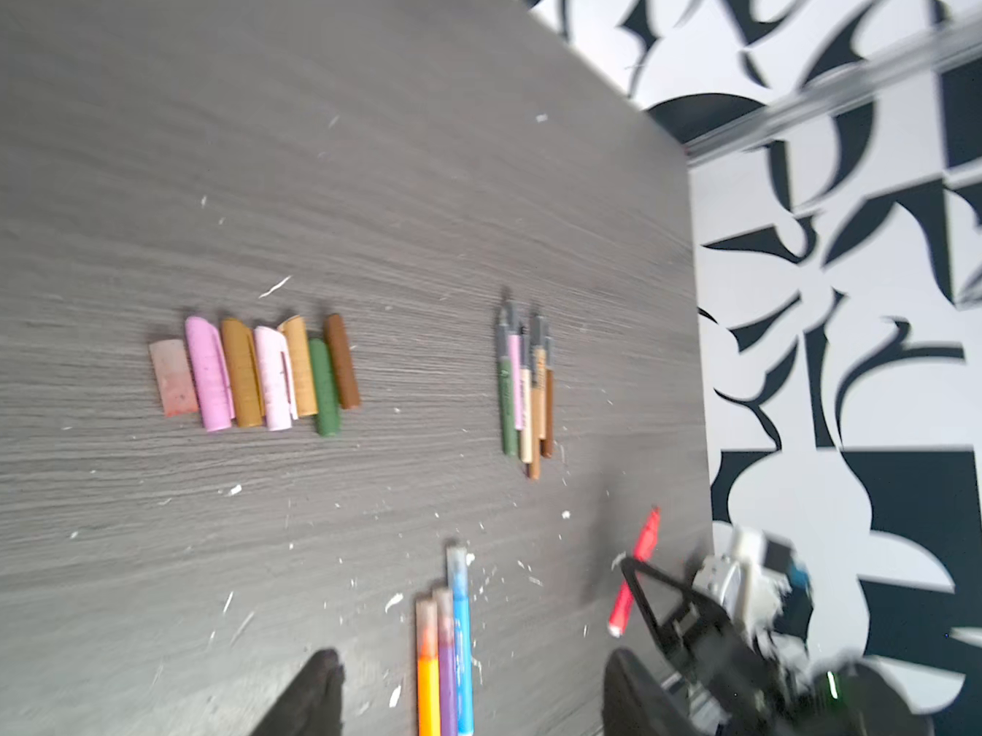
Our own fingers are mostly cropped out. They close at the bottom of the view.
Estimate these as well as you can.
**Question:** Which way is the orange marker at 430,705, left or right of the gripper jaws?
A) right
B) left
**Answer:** B

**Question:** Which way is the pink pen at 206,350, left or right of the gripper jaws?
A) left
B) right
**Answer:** A

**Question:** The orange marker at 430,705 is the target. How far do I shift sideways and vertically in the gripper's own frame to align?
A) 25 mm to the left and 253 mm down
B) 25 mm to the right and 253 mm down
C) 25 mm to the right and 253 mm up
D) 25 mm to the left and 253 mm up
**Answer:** A

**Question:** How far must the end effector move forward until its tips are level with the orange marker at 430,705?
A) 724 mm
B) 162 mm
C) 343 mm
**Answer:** B

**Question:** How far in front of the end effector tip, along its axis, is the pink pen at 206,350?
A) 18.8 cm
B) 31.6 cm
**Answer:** A

